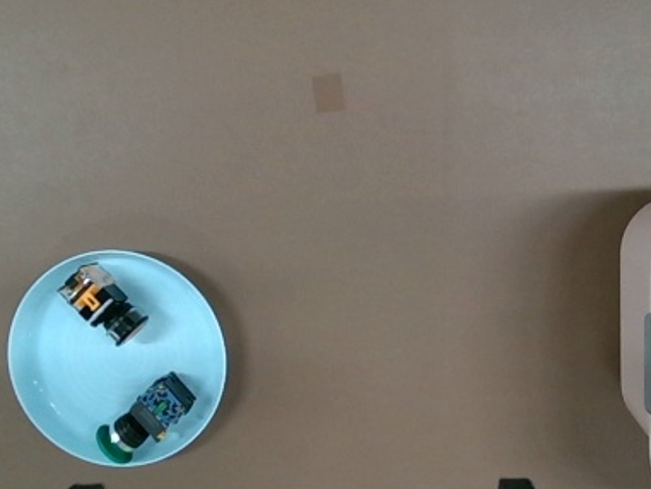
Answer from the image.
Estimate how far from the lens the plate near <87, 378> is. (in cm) approximately 57.4 centimeters
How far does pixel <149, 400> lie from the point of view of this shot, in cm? approximately 54.7 centimeters
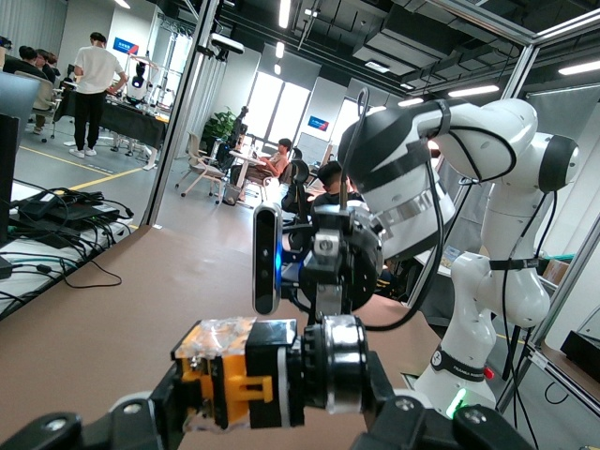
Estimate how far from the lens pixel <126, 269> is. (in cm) approximately 109.7 centimeters
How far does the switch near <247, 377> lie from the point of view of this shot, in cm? approximately 12.4 centimeters
